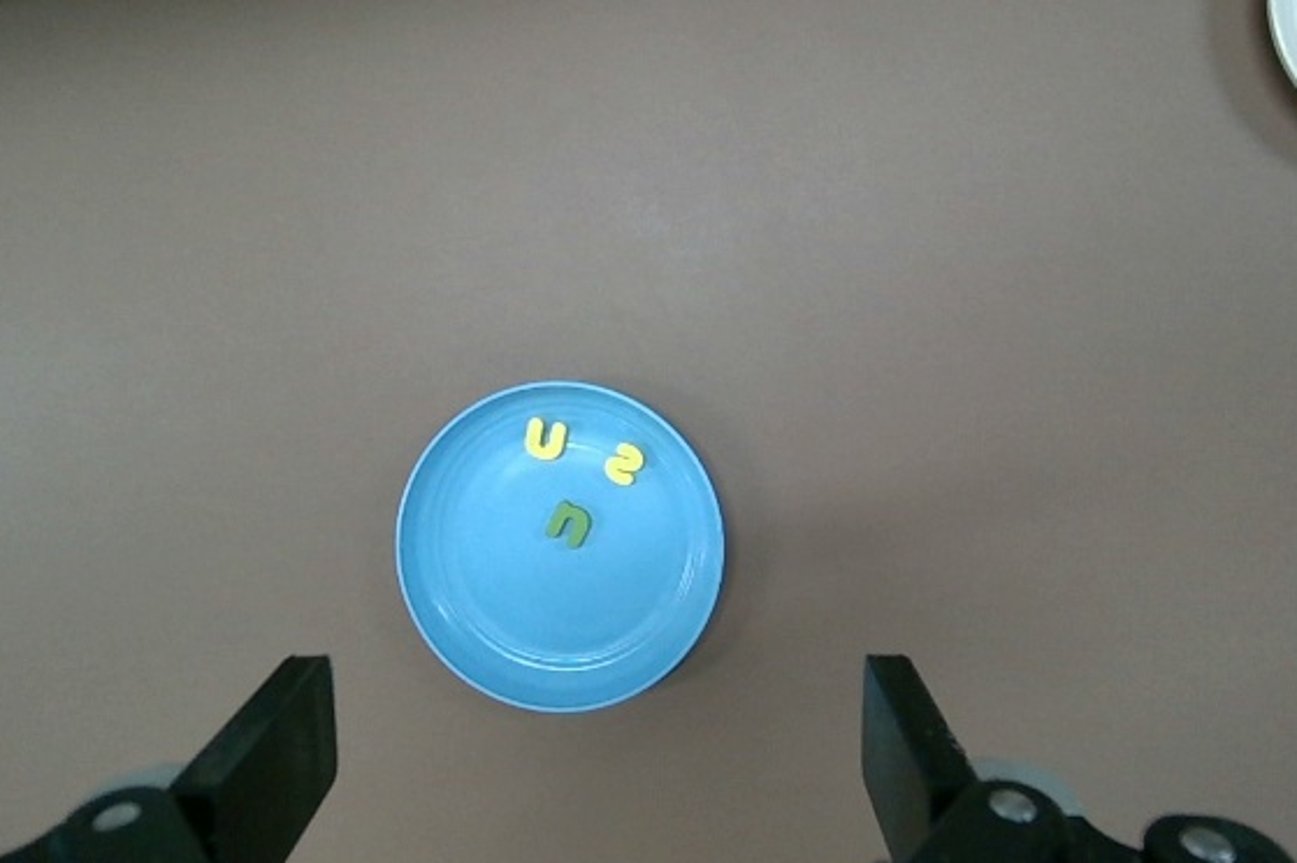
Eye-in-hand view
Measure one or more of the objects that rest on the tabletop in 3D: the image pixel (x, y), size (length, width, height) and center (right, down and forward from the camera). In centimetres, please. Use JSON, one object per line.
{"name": "blue plate", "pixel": [560, 546], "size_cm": [19.4, 19.3, 1.8], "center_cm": [-5.4, 6.9, 56.4]}

